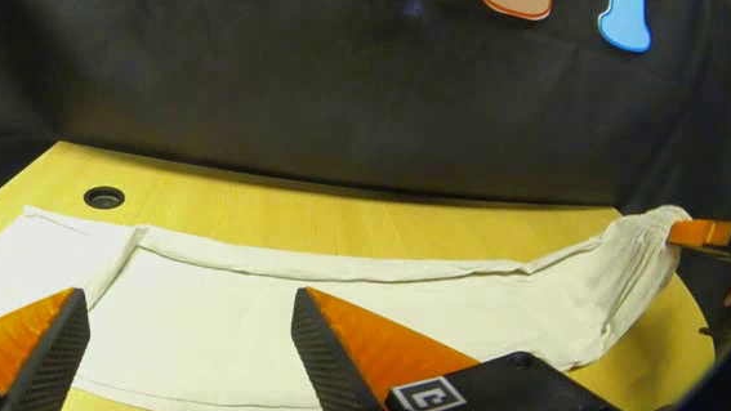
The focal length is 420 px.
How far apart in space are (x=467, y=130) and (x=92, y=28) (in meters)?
0.532

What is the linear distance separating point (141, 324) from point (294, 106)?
345 mm

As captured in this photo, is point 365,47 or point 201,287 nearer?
point 201,287

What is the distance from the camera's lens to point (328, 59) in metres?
0.469

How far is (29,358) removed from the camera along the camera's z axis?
0.258ft

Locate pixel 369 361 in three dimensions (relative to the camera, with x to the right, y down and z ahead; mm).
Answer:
(5, 51, 113)

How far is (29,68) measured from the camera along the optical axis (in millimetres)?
385

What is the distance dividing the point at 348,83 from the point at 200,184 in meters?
0.260

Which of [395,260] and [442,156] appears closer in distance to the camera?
[395,260]

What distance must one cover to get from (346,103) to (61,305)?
1.493 feet

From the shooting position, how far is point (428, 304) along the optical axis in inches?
17.78

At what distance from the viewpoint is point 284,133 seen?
53.2 centimetres

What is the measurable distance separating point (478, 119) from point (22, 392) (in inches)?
23.21

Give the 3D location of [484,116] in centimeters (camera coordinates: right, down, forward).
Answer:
(17.7, -13.0, 57.0)

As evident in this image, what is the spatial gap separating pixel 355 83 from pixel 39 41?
1.393 feet

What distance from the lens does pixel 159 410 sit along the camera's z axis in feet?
0.827

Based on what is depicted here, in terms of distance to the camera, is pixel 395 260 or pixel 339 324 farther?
pixel 395 260

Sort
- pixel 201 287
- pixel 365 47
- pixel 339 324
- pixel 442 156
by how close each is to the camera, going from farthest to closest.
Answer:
1. pixel 442 156
2. pixel 365 47
3. pixel 201 287
4. pixel 339 324

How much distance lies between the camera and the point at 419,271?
0.491 meters

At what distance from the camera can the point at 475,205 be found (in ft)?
2.288

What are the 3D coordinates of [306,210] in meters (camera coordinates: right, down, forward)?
(-0.081, 0.008, 0.566)

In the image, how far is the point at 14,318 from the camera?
0.304 feet

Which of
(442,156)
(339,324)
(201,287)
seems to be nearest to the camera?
(339,324)
